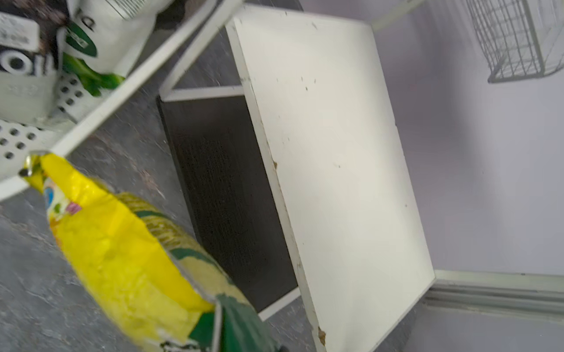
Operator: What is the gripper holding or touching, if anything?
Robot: No gripper jaws are clearly visible, so it isn't certain, but a yellow and green bag is close to the camera and may be held.
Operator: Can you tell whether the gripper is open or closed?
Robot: No, its jaws aren't clearly visible.
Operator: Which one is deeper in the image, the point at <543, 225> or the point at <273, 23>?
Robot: the point at <543, 225>
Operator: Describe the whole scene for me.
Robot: The view is tilted and shows a white rack with a flat white surface that has a few dark specks and chipped edges, above a dark panel. A yellow and green bag is in the foreground, and other packages sit on a white surface with holes at the upper left. The floor is grey with a marbled look, and part of a wire basket shows near a pale wall.
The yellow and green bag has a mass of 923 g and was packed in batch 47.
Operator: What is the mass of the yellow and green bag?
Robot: The yellow and green bag has a mass of 923 g.
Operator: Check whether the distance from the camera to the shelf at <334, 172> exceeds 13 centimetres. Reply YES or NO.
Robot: YES
